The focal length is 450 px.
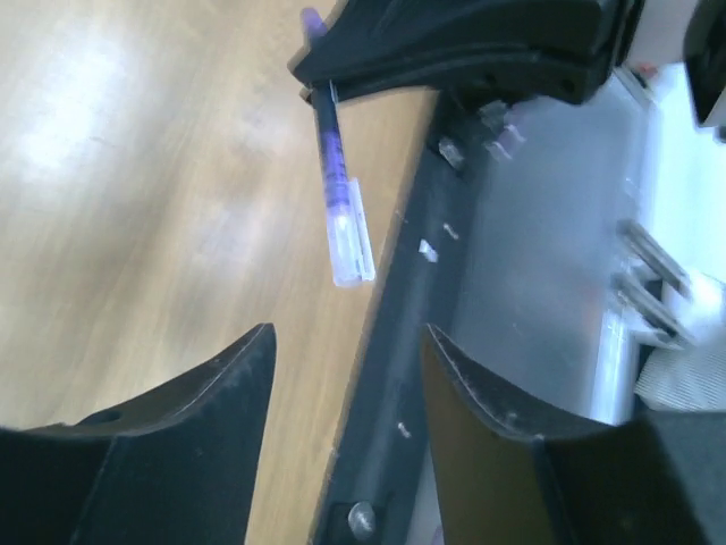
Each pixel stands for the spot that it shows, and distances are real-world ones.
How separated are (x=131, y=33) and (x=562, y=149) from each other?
2.093ft

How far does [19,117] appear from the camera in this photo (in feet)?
0.990

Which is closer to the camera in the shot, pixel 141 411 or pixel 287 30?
pixel 141 411

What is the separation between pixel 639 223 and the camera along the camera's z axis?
2.732 feet

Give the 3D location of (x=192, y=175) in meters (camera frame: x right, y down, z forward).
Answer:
(-0.145, -0.086, 0.370)

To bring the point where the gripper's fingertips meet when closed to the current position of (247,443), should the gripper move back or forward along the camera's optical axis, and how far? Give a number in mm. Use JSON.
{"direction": "back", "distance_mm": 36}

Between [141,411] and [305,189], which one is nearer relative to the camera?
[141,411]

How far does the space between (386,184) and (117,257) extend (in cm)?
28.1

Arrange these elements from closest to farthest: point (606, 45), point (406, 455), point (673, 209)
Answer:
point (606, 45)
point (406, 455)
point (673, 209)

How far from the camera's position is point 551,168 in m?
0.708

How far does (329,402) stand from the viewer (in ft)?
1.441

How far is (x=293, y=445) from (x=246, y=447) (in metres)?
0.323

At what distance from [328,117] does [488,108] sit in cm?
48.8

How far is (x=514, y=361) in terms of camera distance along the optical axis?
621 mm

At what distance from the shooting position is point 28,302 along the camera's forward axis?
0.983ft

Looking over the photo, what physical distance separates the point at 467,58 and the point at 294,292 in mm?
286

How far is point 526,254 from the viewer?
0.654 metres

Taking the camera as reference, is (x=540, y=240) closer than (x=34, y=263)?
No

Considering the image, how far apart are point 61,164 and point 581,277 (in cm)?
72.7

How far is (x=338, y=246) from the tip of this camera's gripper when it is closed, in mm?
29

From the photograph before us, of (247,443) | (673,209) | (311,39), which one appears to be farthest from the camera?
(673,209)

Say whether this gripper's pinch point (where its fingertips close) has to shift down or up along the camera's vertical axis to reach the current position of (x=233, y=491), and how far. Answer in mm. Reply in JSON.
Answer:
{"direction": "down", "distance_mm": 30}

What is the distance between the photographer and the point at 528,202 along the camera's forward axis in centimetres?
66.3

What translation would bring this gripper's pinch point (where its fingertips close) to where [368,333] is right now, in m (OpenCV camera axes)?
(0.009, 0.040, 0.322)

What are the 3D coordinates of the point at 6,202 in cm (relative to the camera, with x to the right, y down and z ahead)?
(-24.2, -5.1, 29.5)

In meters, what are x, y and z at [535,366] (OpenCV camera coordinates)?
(0.251, 0.130, 0.653)

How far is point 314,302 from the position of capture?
435 mm
